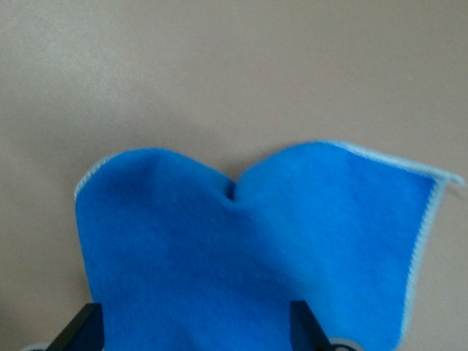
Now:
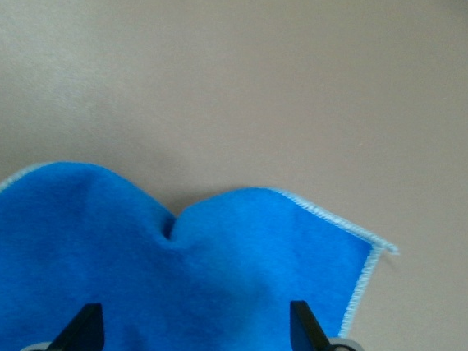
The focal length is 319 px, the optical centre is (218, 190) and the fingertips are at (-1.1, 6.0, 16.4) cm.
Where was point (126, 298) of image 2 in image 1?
[204, 260]
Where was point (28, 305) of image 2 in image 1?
[125, 276]
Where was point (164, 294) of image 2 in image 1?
[236, 251]
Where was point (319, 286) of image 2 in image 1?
[383, 227]
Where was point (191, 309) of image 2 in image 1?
[263, 261]
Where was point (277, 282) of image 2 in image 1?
[341, 228]
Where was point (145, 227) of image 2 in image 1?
[211, 194]
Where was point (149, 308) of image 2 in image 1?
[224, 266]
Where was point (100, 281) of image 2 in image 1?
[179, 248]
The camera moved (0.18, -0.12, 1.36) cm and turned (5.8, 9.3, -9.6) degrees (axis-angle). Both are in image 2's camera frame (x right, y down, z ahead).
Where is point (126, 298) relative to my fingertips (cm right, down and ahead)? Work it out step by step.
Same point in image 1: (204, 260)
Lens distortion: small
With the camera's turn undone = (204, 260) rotated by (-5.8, -9.3, 9.6) degrees = (135, 289)
Disparity in x = 135 - 126 = 9 px, too small to triangulate
Depth ≈ 16.6 cm
Right of the camera = (x - centre x) × depth / focal length = (126 - 218) × 16.6 / 319 = -4.8 cm
Down from the camera = (y - centre y) × depth / focal length = (298 - 190) × 16.6 / 319 = 5.6 cm
Offset = (right, down, depth) - fingertips = (-4.8, 5.6, 16.6) - (-1.1, 6.0, 16.4) = (-3.7, -0.4, 0.2) cm
Would closing now pinch that exact spot? maybe
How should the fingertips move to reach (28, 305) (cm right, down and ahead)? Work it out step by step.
Same point in image 1: (125, 276)
Lens distortion: small, but the parallax is too slight for a reliable depth
Depth ≈ 16.9 cm
Right of the camera ≈ -10.2 cm
Down from the camera ≈ 6.2 cm
Offset = (right, down, depth) - fingertips = (-10.2, 6.2, 16.9) - (-1.1, 6.0, 16.4) = (-9.1, 0.2, 0.5) cm
Would closing now pinch that exact spot? no
